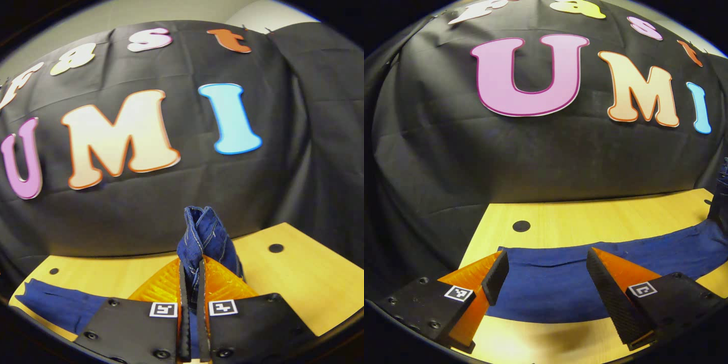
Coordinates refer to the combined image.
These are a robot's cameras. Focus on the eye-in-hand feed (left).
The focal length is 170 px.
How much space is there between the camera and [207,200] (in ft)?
1.871

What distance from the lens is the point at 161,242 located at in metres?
0.588

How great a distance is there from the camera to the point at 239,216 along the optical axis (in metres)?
0.601

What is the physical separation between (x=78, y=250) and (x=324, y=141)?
1.239 meters

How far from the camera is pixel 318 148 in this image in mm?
519

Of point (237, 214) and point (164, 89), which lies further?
point (237, 214)

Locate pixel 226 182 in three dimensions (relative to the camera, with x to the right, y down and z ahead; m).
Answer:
(0.158, 0.003, 0.563)

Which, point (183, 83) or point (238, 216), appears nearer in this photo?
point (183, 83)

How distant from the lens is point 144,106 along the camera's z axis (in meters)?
0.469

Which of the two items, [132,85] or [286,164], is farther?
[286,164]

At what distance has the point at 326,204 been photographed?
0.494m

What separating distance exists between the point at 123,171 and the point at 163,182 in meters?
0.142

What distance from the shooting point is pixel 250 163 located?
55.2 cm

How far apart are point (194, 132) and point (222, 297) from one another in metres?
0.514

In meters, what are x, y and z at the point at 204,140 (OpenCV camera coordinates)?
(0.075, -0.158, 0.520)

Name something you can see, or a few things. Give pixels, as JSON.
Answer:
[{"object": "table", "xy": [318, 283]}, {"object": "waist", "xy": [204, 235]}, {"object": "legs", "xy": [62, 306]}]

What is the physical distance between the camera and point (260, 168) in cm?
56.1

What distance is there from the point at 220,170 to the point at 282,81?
1.887ft
